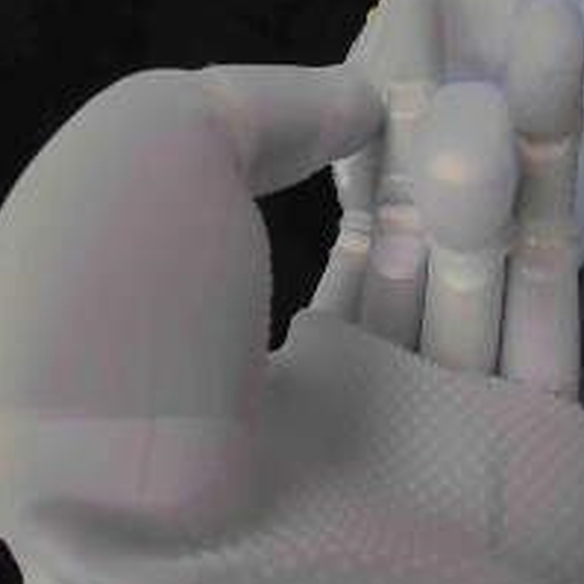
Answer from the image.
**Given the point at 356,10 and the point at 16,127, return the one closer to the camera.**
the point at 16,127

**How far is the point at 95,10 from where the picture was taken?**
80.2 cm

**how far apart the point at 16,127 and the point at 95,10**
31.4 cm

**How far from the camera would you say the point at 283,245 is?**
76.1 cm

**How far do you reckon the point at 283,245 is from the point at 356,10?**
55.1 cm

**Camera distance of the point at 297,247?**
77.3 cm

